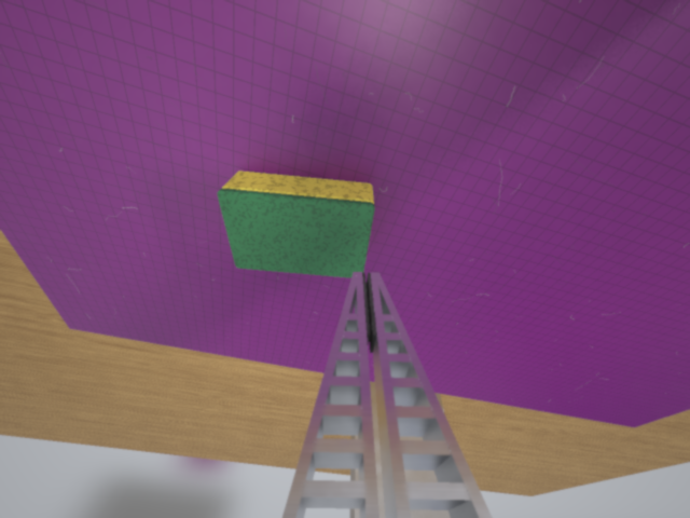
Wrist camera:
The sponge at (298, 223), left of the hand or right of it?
left
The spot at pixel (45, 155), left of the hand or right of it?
left
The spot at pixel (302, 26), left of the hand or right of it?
left
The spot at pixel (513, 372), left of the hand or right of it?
right
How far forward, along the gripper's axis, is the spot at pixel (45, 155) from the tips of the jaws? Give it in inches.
4.9
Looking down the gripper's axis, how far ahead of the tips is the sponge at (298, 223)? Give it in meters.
0.080
